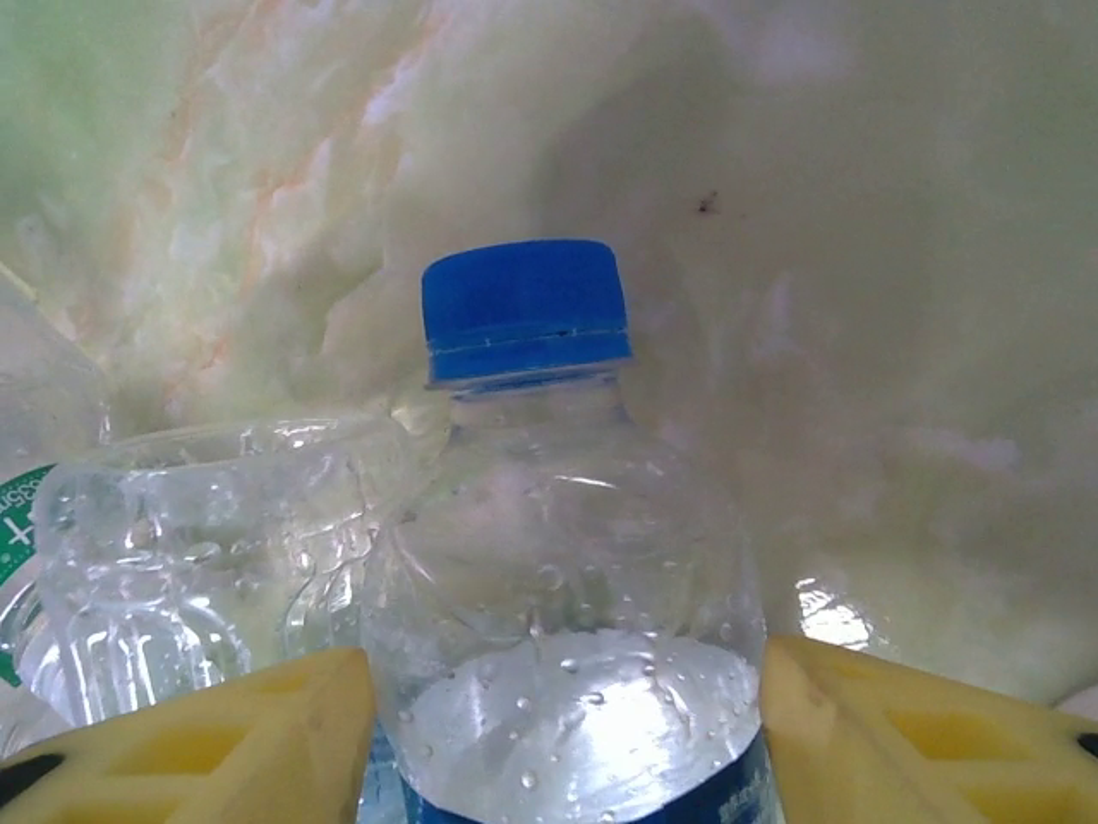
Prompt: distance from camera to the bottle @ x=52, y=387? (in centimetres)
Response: about 16.7 cm

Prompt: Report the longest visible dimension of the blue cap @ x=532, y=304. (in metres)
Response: about 0.029 m

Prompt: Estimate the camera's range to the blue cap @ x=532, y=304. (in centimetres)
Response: about 9.0 cm

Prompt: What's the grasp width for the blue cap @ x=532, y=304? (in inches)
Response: about 0.7 in

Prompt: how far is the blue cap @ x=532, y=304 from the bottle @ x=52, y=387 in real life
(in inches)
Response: about 5.8 in

